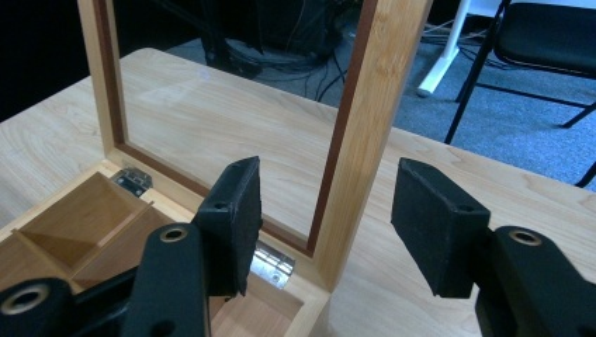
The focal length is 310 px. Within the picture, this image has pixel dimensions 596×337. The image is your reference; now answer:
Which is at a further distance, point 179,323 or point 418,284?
point 418,284

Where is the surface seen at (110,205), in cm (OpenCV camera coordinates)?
(-17.3, 3.5, 28.0)

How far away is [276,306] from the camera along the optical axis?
0.23 metres

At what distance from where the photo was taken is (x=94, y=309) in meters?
0.06

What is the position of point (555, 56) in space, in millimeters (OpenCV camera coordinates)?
(669, -288, 785)

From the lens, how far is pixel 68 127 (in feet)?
1.36

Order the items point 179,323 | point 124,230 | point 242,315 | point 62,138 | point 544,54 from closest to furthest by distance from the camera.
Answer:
point 179,323
point 124,230
point 242,315
point 62,138
point 544,54

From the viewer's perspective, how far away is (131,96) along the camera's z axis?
279 millimetres

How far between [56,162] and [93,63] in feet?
0.72

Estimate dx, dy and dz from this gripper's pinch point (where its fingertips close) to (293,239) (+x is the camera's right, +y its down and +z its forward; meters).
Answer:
(-0.012, 0.037, 0.076)

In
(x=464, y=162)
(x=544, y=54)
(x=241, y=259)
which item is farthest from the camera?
(x=544, y=54)

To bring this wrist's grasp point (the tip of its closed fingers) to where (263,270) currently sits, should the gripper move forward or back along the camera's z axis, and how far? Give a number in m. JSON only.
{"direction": "forward", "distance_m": 0.081}

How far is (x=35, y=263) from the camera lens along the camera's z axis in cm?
24.0

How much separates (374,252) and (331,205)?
0.455 ft

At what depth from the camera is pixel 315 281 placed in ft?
0.61

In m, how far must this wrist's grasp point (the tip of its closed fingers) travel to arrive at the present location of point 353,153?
0.04

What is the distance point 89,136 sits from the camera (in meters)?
0.40

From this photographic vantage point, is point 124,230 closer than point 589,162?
Yes

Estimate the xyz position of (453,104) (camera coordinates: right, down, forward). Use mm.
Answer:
(675, -276, 1318)

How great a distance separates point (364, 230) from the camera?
0.29 m

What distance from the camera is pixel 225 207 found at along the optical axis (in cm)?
7.3

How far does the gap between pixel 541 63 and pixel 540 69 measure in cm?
2.0

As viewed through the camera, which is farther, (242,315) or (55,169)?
(55,169)

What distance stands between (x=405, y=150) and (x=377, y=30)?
262 millimetres

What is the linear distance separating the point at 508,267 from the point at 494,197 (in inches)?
11.68

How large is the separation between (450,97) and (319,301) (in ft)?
4.61

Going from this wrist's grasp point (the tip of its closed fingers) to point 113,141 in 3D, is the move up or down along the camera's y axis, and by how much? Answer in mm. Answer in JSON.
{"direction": "up", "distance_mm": 29}
